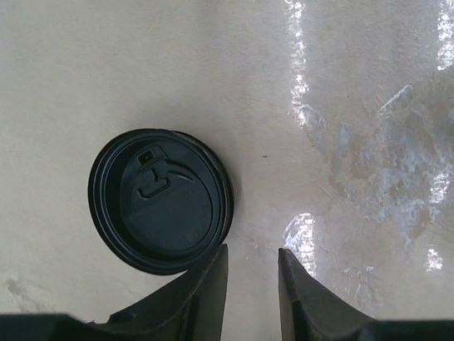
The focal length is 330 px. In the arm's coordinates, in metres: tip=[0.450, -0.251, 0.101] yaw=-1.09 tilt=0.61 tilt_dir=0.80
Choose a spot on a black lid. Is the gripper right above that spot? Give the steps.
Black lid: pixel (160, 195)
Spot straight below the gripper: (282, 207)
Offset right in the picture ≈ -0.077 m
Offset up in the picture ≈ 0.011 m
Picture right, in the arm's axes = (cos(yaw), sin(yaw)) = (cos(-1.09), sin(-1.09)) = (0.462, -0.887)
Picture up, in the arm's axes = (-sin(yaw), cos(yaw)) = (0.887, 0.462)
Move = offset right * picture right + offset up * picture up = -0.077 * (0.462, -0.887) + 0.011 * (0.887, 0.462) = (-0.026, 0.073) m
Goal = tip + move = (0.450, -0.251) + (-0.026, 0.073) = (0.424, -0.178) m
Distance to move = sqrt((-0.026)^2 + 0.073^2) = 0.077 m
Lined up (within 0.02 m)? 0.077 >= 0.02, so no
